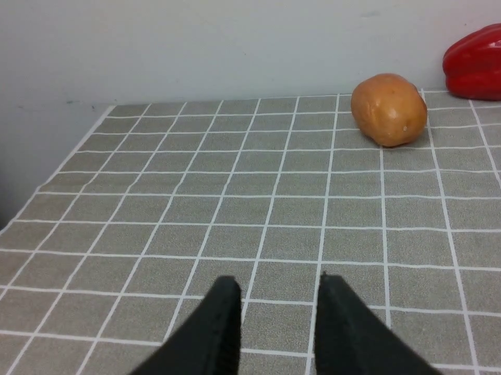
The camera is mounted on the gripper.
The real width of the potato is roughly 6.4 cm.
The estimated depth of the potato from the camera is 42.9 cm.
